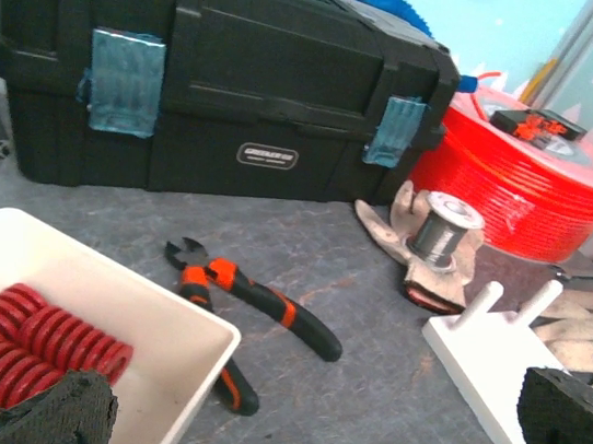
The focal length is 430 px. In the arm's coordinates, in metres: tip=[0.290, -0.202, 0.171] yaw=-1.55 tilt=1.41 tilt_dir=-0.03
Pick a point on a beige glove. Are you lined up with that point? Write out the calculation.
Beige glove: pixel (434, 290)
Where the gripper would land if lowered vertically: below the picture
Gap right in the picture ≈ 0.158 m
Gap up in the picture ≈ 0.264 m
Picture right, in the arm's axes = (cos(yaw), sin(yaw)) = (cos(-1.55), sin(-1.55)) = (0.021, -1.000)
Picture up, in the arm's axes = (-sin(yaw), cos(yaw)) = (1.000, 0.021)
Move = gap right · picture right + gap up · picture up = 0.158 · (0.021, -1.000) + 0.264 · (1.000, 0.021) = (0.267, -0.152) m
New position = tip + move = (0.290, -0.202) + (0.267, -0.152) = (0.557, -0.354) m
Length of the move = √(0.267² + (-0.152)²) = 0.307 m
Lined up (within 0.02 m)? 0.307 ≥ 0.02, so no
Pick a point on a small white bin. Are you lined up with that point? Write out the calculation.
Small white bin: pixel (184, 345)
Where the gripper would land if lowered vertically: below the picture
Gap right in the picture ≈ -0.044 m
Gap up in the picture ≈ 0.103 m
Picture right, in the arm's axes = (cos(yaw), sin(yaw)) = (cos(-1.55), sin(-1.55)) = (0.021, -1.000)
Picture up, in the arm's axes = (-sin(yaw), cos(yaw)) = (1.000, 0.021)
Move = gap right · picture right + gap up · picture up = -0.044 · (0.021, -1.000) + 0.103 · (1.000, 0.021) = (0.102, 0.046) m
New position = tip + move = (0.290, -0.202) + (0.102, 0.046) = (0.392, -0.156) m
Length of the move = √(0.102² + 0.046²) = 0.112 m
Lined up (within 0.02 m)? 0.112 ≥ 0.02, so no
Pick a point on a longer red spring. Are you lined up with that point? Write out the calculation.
Longer red spring: pixel (55, 335)
Where the gripper would land if lowered vertically: below the picture
Gap right in the picture ≈ -0.110 m
Gap up in the picture ≈ 0.099 m
Picture right, in the arm's axes = (cos(yaw), sin(yaw)) = (cos(-1.55), sin(-1.55)) = (0.021, -1.000)
Picture up, in the arm's axes = (-sin(yaw), cos(yaw)) = (1.000, 0.021)
Move = gap right · picture right + gap up · picture up = -0.110 · (0.021, -1.000) + 0.099 · (1.000, 0.021) = (0.097, 0.112) m
New position = tip + move = (0.290, -0.202) + (0.097, 0.112) = (0.387, -0.090) m
Length of the move = √(0.097² + 0.112²) = 0.148 m
Lined up (within 0.02 m)? 0.148 ≥ 0.02, so no
